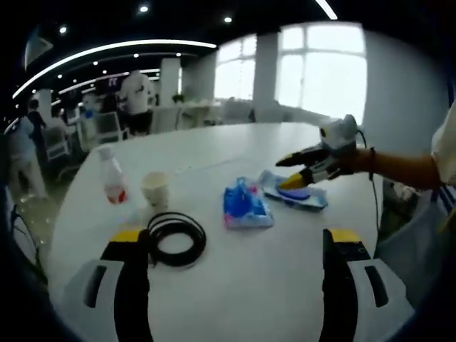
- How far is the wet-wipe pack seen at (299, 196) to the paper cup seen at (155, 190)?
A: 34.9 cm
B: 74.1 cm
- A
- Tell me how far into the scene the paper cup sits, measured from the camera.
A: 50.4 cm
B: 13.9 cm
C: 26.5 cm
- C
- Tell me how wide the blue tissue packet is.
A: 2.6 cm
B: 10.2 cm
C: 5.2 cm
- B
